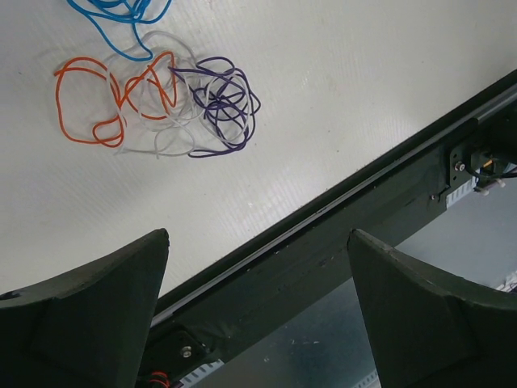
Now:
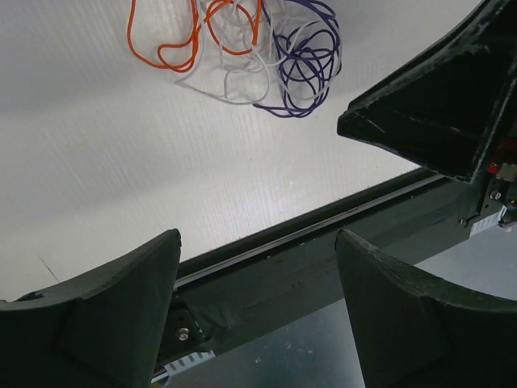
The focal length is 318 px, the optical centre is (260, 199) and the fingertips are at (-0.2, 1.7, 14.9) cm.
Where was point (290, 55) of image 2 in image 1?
[211, 104]
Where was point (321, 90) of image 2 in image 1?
[248, 126]
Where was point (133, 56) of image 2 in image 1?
[71, 141]
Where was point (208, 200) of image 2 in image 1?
[175, 237]
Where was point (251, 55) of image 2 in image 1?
[171, 116]
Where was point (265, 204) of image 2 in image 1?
[230, 226]
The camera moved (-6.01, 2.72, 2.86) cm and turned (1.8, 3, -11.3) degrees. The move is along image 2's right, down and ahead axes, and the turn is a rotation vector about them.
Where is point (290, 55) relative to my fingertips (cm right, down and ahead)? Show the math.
Match in image 1: (211, 104)
Lens distortion: small
Without the rotation = (211, 104) rotated by (-1.8, -3, 11.3) degrees = (213, 105)
Parallax in x = 213 - 290 = -77 px
Pixels from centre = 213 - 260 = -47 px
Depth = (focal length * move right - pixels from centre * move ahead) / parallax = (318 * (-6.01) - (-47) * 2.86) / (-77) = (-1911.18 - (-134.42)) / (-77) = -1776.76 / (-77) = 23.1 cm
Right of the camera = (x - centre x) * depth / focal length = (290 - 260) * 23.1 / 318 = 2.2 cm
Down from the camera = (y - centre y) * depth / focal length = (55 - 199) * 23.1 / 318 = -10.5 cm
From the fingertips = (right, down, depth) - fingertips = (2.2, -10.5, 23.1) - (-0.2, 1.7, 14.9) = (2.4, -12.2, 8.2) cm
Between the fingers? no
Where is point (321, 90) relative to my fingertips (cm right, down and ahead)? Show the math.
Match in image 1: (248, 126)
Lens distortion: small
Without the rotation = (248, 126) rotated by (-1.8, -3, 11.3) degrees = (245, 134)
Parallax in x = 245 - 321 = -76 px
Pixels from centre = 245 - 260 = -15 px
Depth = (focal length * move right - pixels from centre * move ahead) / parallax = (318 * (-6.01) - (-15) * 2.86) / (-76) = (-1911.18 - (-42.9)) / (-76) = -1868.28 / (-76) = 24.6 cm
Right of the camera = (x - centre x) * depth / focal length = (321 - 260) * 24.6 / 318 = 4.7 cm
Down from the camera = (y - centre y) * depth / focal length = (90 - 199) * 24.6 / 318 = -8.4 cm
From the fingertips = (right, down, depth) - fingertips = (4.7, -8.4, 24.6) - (-0.2, 1.7, 14.9) = (4.9, -10.1, 9.7) cm
Between the fingers? no
